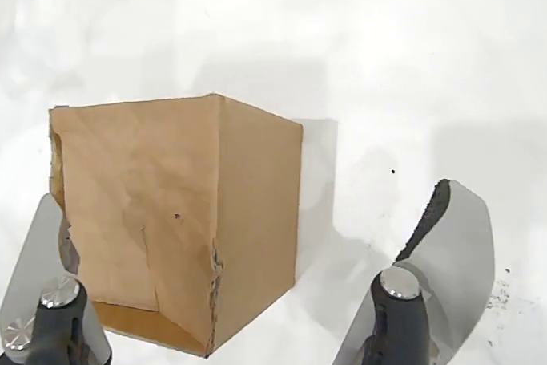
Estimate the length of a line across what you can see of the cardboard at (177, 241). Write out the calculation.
Physical size ~ 7.9 cm
Opposite edges: (175, 99), (179, 348)
Apparent size = sqrt((179 - 175)**2 + (348 - 99)**2) = 249 px
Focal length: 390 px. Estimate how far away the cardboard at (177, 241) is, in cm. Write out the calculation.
Depth = focal length * physical size / apparent size = 390 * 7.9 / 249 = 12.4 cm
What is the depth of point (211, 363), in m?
0.213
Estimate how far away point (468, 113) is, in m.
0.152
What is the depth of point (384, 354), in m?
0.067
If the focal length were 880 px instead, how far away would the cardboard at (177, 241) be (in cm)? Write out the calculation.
Depth = focal length * physical size / apparent size = 880 * 7.9 / 249 = 27.9 cm
